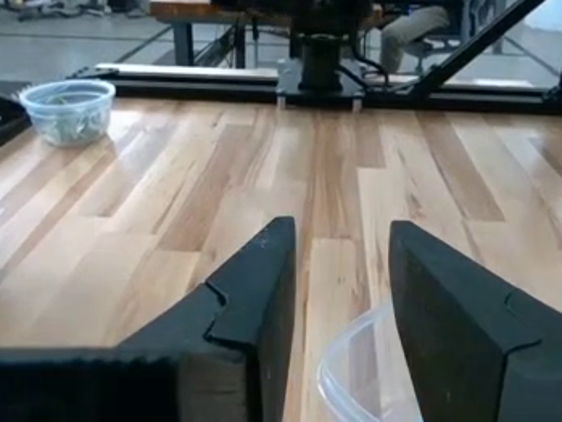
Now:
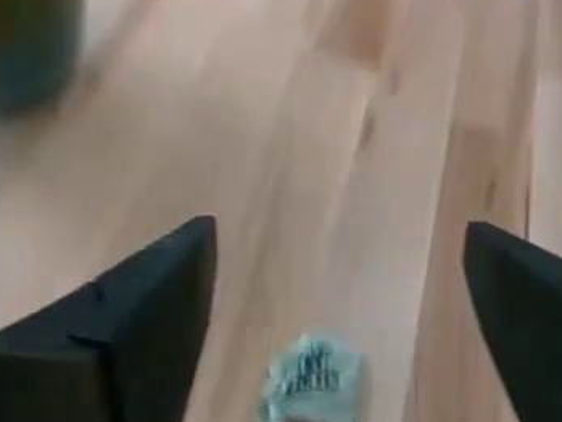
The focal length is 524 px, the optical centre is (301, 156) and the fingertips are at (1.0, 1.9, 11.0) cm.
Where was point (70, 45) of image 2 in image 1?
out of view
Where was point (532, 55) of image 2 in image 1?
[309, 228]
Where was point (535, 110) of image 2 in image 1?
[311, 255]
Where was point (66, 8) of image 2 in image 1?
out of view
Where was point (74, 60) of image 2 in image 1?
out of view
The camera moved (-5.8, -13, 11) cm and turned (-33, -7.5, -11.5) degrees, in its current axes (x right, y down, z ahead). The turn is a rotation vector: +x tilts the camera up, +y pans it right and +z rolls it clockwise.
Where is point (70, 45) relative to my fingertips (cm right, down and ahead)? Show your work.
Same point in image 1: out of view, so can't triangulate
Depth by eye ≈ 23.5 cm
Right of the camera = (x − centre x) × depth ÷ focal length = (70 − 301) × 23.5 ÷ 524 = -10.4 cm
Down from the camera = (y − centre y) × depth ÷ focal length = (45 − 156) × 23.5 ÷ 524 = -5.0 cm
Offset = (right, down, depth) − fingertips = (-10.4, -5.0, 23.5) − (1.0, 1.9, 11.0) = (-11.4, -6.9, 12.5) cm
Would closing now pinch that exact spot? no
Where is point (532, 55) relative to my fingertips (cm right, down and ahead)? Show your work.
Same point in image 1: (309, 228)
Lens distortion: small
Without the rotation = (309, 228) rotated by (33, 7.5, 11.5) degrees = (401, -81)
Disparity in y = -81 − 55 = -136 px
Pixels from centre = -81 − 156 = -237 px
Depth = (focal length × move down − pixels from centre × move ahead) ÷ disparity = (524 × (-13) − (-237) × 11) ÷ (-136) = (-6812 − (-2607)) ÷ (-136) = -4205 ÷ (-136) = 30.9 cm
Right of the camera = (x − centre x) × depth ÷ focal length = (532 − 301) × 30.9 ÷ 524 = 13.6 cm
Down from the camera = (y − centre y) × depth ÷ focal length = (55 − 156) × 30.9 ÷ 524 = -6.0 cm
Offset = (right, down, depth) − fingertips = (13.6, -6.0, 30.9) − (1.0, 1.9, 11.0) = (12.6, -7.9, 19.9) cm
Would closing now pinch that exact spot? no
